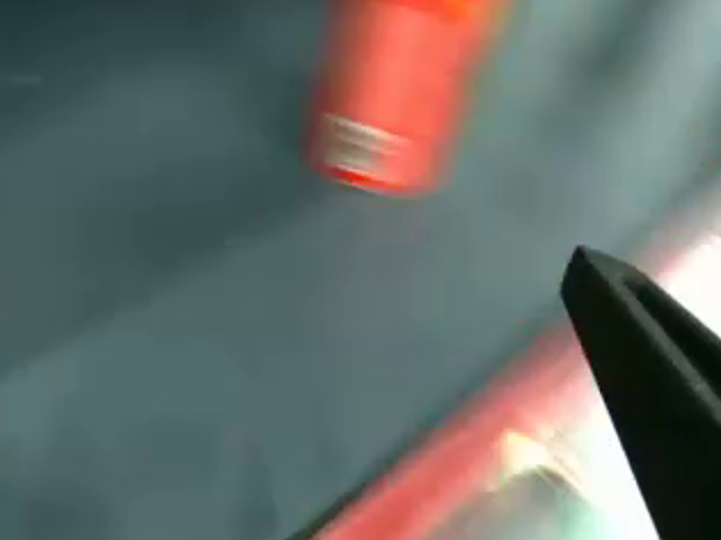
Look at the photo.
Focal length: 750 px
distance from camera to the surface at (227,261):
0.388 metres
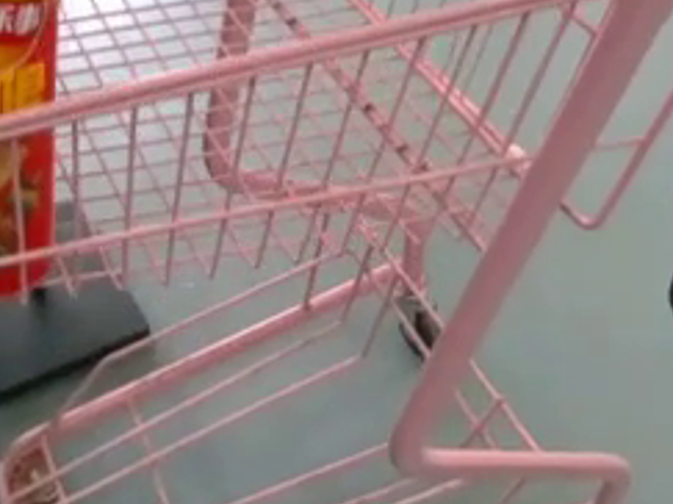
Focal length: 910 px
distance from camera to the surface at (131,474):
1.038 metres
